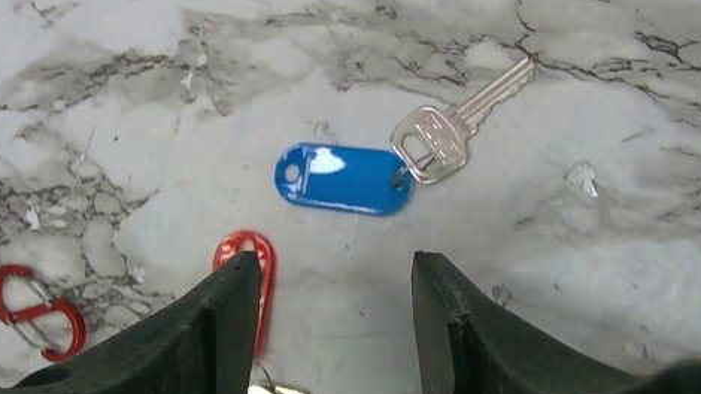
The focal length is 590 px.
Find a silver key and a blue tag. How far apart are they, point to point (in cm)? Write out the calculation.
Silver key: at (443, 132), depth ≈ 19.5 cm
Blue tag: at (348, 179), depth ≈ 19.9 cm
Offset in the image plane ≈ 3.5 cm
Depth offset = 19.9 - 19.5 = 0.4 cm
Distance = √(offset in the image plane² + depth offset²) = √(3.5² + 0.4²) = 3.5 cm
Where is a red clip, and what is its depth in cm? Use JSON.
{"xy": [9, 315], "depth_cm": 22.8}
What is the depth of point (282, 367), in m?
0.200
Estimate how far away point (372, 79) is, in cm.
20.4
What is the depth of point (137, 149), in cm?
22.6
